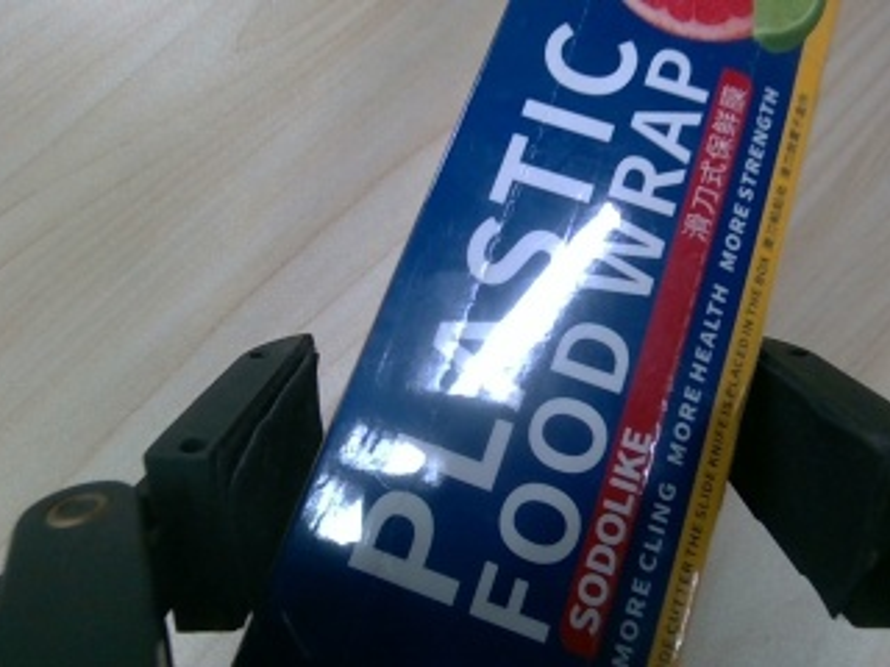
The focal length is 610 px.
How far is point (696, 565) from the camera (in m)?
0.076
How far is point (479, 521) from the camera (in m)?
0.074
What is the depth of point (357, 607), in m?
0.071
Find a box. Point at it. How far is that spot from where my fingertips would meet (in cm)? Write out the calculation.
Where the fingertips would meet: pixel (513, 373), depth ~ 11.4 cm
Box: pixel (504, 521), depth ~ 7.4 cm
Forward = object depth - fingertip depth = 7.4 - 11.4 = -4.0 cm
Right of the fingertips ~ -0.4 cm
Down from the fingertips ~ 1.5 cm
Straight-line distance = sqrt(forward**2 + right**2 + down**2) = sqrt((-4.0)**2 + (-0.4)**2 + 1.5**2) = 4.3 cm
